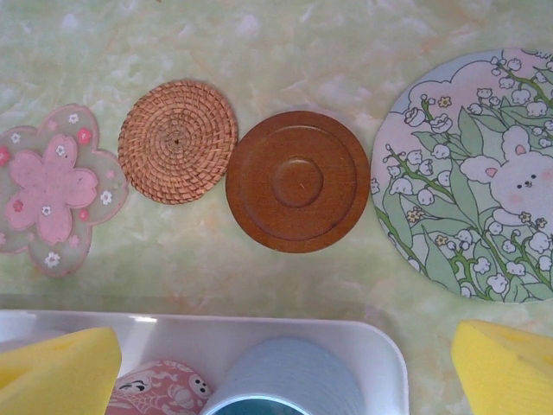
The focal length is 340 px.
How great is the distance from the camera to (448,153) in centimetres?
24.2

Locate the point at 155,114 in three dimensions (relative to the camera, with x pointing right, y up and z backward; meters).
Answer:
(-0.106, 0.081, -0.290)

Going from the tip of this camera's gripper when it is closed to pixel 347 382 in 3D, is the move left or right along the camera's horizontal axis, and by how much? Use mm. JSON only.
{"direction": "right", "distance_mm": 43}

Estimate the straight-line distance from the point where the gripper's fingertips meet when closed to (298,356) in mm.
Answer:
136

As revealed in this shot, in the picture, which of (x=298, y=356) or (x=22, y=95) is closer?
(x=298, y=356)

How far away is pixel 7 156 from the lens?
0.32 metres

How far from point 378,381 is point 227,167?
7.48 inches

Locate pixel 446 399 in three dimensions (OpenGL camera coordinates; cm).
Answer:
(11.3, -13.0, -22.6)

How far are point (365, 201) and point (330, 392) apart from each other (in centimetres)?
12.6

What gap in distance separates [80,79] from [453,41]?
12.86 inches

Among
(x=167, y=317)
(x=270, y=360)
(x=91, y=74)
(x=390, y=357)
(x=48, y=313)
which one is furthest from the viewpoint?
(x=91, y=74)

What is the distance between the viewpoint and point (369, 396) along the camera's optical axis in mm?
231

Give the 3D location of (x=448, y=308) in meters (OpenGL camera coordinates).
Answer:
(0.118, -0.070, -0.232)

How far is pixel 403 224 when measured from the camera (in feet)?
0.80

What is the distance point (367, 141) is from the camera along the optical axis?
25.7 centimetres

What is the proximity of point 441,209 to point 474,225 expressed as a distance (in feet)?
0.08

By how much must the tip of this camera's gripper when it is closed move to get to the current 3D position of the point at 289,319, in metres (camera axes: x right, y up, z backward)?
(0.005, -0.042, -0.146)

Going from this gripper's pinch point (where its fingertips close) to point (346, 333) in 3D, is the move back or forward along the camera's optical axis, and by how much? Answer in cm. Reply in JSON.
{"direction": "forward", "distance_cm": 14.1}

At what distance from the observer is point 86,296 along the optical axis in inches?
11.29

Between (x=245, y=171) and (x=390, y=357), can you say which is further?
(x=245, y=171)

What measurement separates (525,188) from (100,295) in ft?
1.11

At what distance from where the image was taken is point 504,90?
0.24 metres

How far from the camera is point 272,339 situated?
0.25 m

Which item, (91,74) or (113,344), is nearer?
(113,344)

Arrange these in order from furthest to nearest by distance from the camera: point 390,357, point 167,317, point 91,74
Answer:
point 91,74 > point 167,317 > point 390,357

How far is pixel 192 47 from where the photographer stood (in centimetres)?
29.7

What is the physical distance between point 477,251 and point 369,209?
7.8cm
